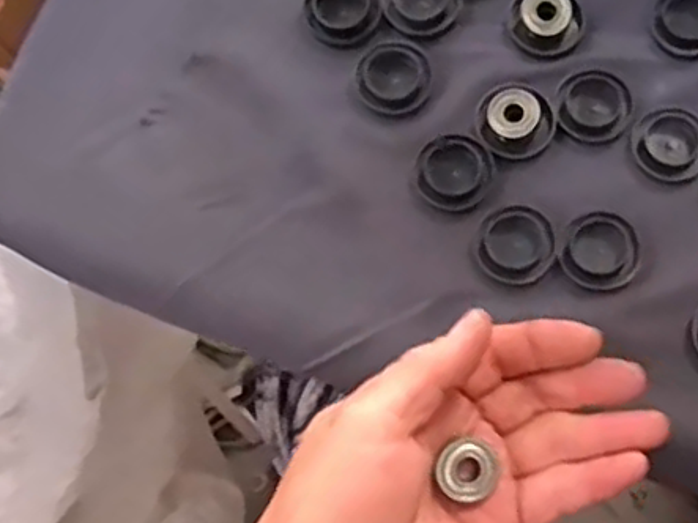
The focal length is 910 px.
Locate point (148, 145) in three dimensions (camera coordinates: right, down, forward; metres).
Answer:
(-0.078, -0.048, 0.413)

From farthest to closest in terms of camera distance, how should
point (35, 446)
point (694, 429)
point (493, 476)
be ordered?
point (35, 446), point (694, 429), point (493, 476)

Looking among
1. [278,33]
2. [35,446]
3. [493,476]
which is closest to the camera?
[493,476]

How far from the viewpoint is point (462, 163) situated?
0.381 m

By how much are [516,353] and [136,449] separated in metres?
0.353

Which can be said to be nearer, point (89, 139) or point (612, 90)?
point (612, 90)

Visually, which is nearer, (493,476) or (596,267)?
(493,476)

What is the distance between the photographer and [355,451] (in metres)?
0.281

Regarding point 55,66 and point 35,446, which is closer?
point 55,66

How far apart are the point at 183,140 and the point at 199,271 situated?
57mm

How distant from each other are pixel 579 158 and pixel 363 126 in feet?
0.303

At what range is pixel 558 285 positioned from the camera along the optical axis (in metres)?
0.363

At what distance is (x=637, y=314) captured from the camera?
35.2cm

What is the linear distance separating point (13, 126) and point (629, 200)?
0.261m

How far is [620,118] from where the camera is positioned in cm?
37.4

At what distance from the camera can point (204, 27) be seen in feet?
1.385

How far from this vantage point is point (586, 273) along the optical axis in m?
0.358

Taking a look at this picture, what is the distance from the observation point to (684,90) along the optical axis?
37.3cm

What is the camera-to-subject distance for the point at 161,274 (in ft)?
1.306

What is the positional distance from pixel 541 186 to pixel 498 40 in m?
0.071

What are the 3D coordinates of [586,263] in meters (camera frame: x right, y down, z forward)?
(0.096, 0.001, 0.358)

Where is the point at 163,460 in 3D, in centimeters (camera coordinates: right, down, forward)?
(-11.0, 12.6, 61.5)
